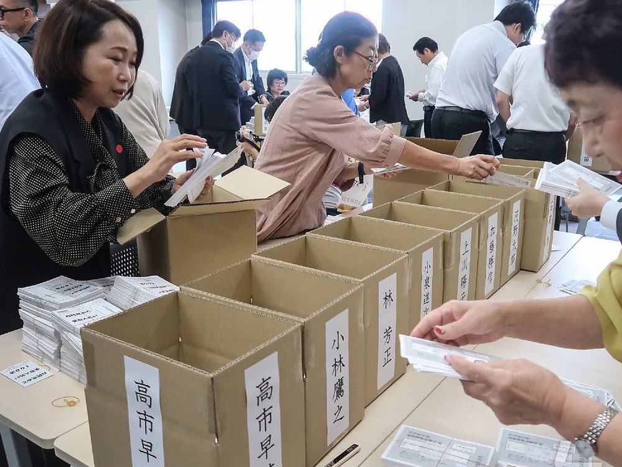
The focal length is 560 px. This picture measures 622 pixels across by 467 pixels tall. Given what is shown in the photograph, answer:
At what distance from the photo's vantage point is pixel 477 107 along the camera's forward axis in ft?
13.5

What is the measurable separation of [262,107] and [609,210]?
431cm

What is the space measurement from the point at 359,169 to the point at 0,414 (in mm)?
1711

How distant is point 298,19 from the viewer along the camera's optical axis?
31.0 ft

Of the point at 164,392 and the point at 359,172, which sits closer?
the point at 164,392

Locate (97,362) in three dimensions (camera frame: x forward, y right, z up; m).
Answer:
(0.88, -0.32, -0.20)

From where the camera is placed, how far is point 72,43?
1517 mm

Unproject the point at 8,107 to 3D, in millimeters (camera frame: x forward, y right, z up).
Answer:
(2793, -1425, 597)

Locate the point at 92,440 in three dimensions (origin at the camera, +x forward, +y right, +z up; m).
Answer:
(0.94, -0.35, -0.33)

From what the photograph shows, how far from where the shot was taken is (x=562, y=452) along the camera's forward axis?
986 mm

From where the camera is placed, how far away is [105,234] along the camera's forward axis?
1.44m

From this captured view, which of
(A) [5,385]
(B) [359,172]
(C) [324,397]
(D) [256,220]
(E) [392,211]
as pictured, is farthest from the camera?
(B) [359,172]

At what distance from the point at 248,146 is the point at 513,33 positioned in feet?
6.85

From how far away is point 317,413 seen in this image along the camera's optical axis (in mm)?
976

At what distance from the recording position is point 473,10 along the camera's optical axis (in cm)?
696

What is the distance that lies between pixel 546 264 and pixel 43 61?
5.65 ft

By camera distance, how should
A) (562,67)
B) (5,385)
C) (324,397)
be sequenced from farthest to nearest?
(5,385), (324,397), (562,67)

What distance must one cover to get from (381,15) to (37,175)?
732 centimetres

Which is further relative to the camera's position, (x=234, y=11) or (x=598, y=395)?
(x=234, y=11)

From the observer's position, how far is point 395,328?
1213 mm

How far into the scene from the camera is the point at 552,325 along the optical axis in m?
1.01

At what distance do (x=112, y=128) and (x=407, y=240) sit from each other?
96 centimetres

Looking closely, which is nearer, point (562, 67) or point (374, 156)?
point (562, 67)
